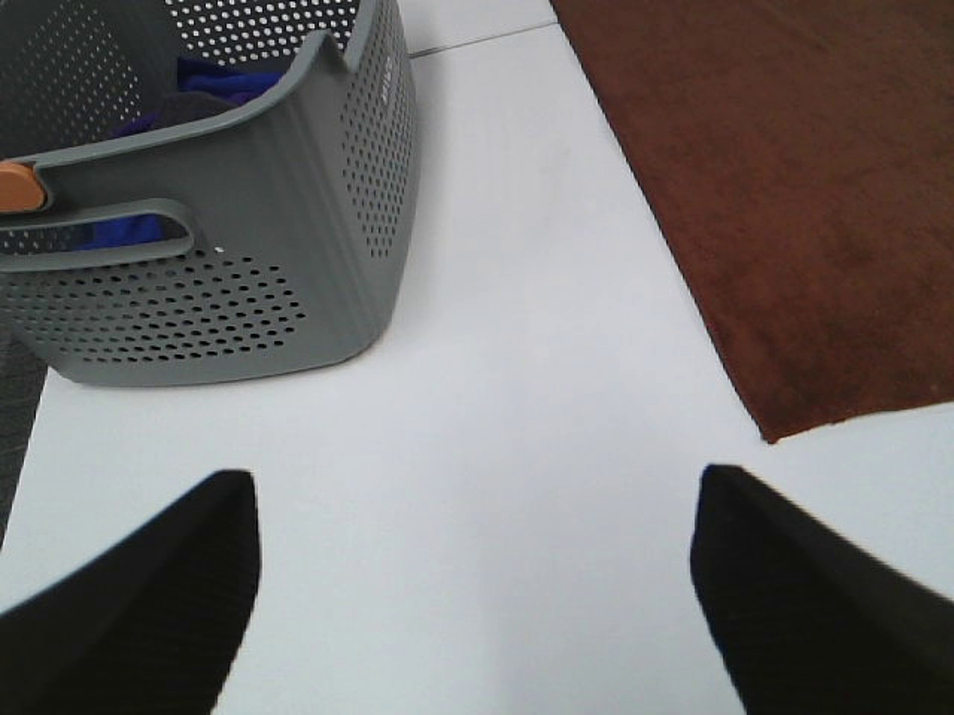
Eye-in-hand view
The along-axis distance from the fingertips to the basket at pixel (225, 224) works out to 26.4 centimetres.
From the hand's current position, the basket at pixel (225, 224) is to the left.
